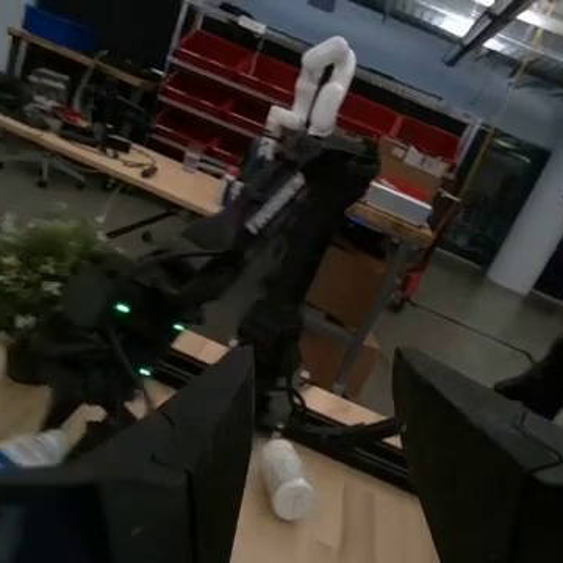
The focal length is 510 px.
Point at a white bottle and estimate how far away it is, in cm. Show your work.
Pixel: (290, 490)
Edges: (267, 441), (301, 517)
Span in pixels = sqrt((301 - 267)^2 + (517 - 441)^2) = 83 px
Physical span: about 10.4 cm
Depth = focal length * physical span / span in pixels = 510 * 10.4 / 83 = 63.9 cm
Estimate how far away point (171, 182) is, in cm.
236.4
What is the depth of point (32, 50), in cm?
451.5
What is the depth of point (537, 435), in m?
0.068
